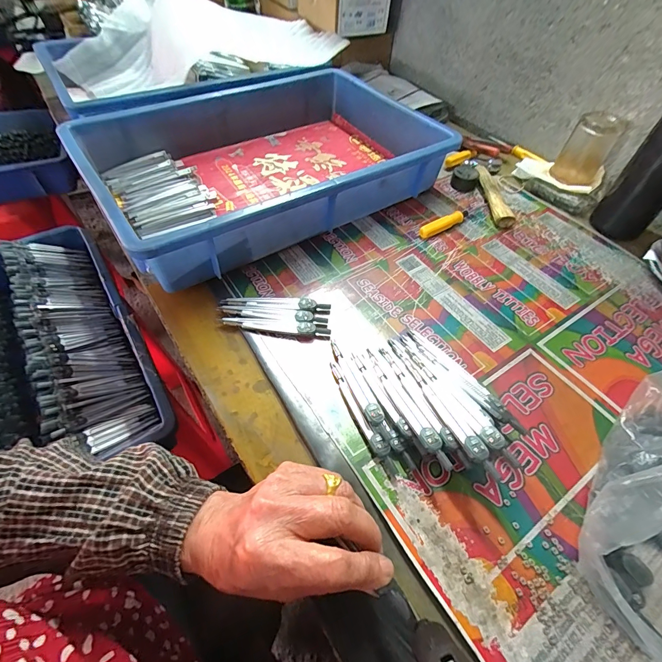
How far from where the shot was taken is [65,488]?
0.249m

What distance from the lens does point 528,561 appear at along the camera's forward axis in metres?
0.251

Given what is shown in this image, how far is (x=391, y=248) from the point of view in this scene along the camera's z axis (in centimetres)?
44.8

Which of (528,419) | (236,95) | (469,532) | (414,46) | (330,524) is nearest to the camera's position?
(330,524)

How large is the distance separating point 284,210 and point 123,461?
0.270 meters

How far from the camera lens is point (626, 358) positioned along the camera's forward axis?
0.362 m

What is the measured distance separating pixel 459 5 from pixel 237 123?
402mm

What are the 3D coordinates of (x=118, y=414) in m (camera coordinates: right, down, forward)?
(-0.258, 0.102, 0.433)

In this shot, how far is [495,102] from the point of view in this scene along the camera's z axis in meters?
0.603

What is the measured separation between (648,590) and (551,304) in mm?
264

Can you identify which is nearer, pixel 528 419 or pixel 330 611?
pixel 330 611

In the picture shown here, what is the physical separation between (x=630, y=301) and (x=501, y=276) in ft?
0.480

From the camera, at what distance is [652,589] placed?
0.246 m

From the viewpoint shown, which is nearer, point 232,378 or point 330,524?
point 330,524

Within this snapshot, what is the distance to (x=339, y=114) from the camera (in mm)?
613

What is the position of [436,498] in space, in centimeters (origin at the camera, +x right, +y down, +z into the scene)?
(8.1, 12.9, 27.4)

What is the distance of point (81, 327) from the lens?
0.499 meters

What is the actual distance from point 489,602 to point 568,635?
0.166 feet

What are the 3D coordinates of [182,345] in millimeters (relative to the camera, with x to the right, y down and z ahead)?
(-145, 14, 347)

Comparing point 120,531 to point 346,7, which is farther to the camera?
point 346,7

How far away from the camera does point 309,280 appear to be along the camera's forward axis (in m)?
0.411

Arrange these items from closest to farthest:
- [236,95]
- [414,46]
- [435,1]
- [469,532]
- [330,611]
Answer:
[330,611]
[469,532]
[236,95]
[435,1]
[414,46]

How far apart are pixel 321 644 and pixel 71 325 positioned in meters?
0.752
